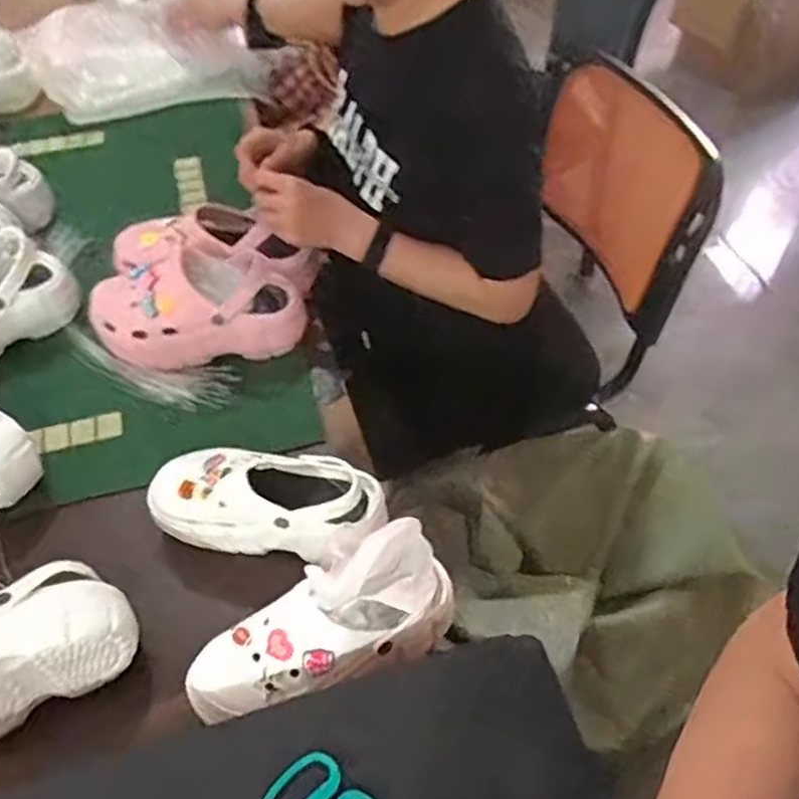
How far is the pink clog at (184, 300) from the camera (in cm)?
90.9
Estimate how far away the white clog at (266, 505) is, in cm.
75.5
